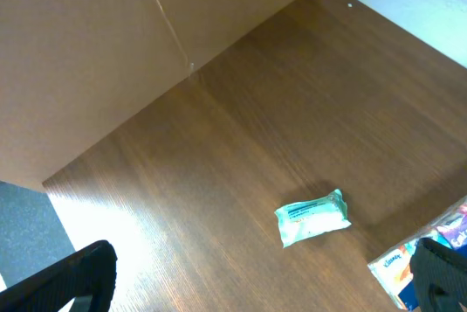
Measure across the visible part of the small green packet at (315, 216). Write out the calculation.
Physical size ~ 11.5 cm
Opposite edges: (279, 228), (347, 206)
Apparent size = sqrt((347 - 279)**2 + (228 - 206)**2) = 71 px
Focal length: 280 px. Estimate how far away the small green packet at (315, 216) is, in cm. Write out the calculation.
Depth = focal length * physical size / apparent size = 280 * 11.5 / 71 = 45.4 cm
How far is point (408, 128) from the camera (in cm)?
53.8
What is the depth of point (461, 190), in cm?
48.3
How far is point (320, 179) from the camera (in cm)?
51.7
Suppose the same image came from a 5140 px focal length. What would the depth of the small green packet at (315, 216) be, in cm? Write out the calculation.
Depth = focal length * physical size / apparent size = 5140 * 11.5 / 71 = 832.5 cm
